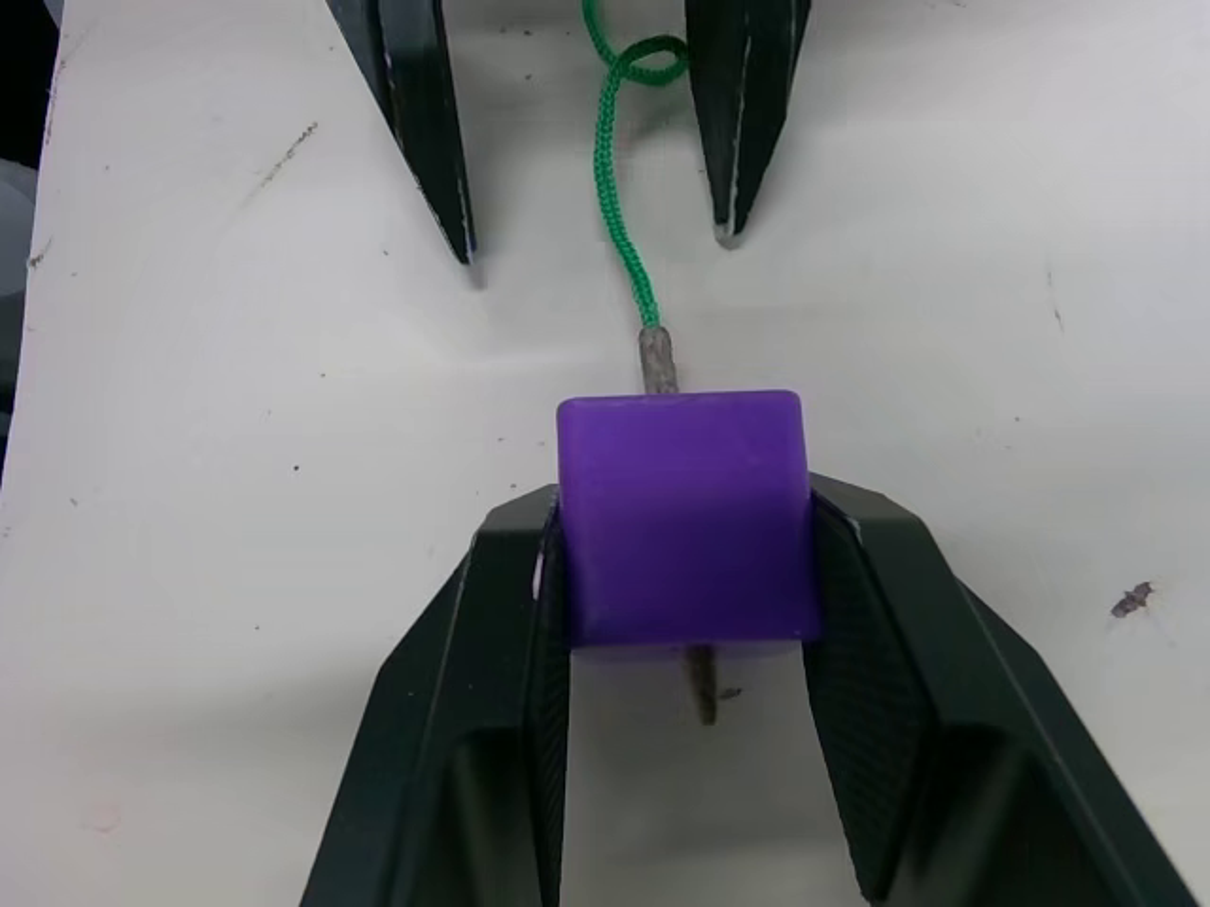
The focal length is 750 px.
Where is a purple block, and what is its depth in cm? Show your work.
Position in the image: (683, 486)
Opposite edges: (682, 396), (693, 643)
Size in the image = sqrt((693 - 682)^2 + (643 - 396)^2) = 247 px
True size: about 2.7 cm
Distance = focal length * true size / size in the image = 750 * 2.7 / 247 = 8.2 cm
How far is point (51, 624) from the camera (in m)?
0.103
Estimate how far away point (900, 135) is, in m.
0.128
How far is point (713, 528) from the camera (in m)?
0.080
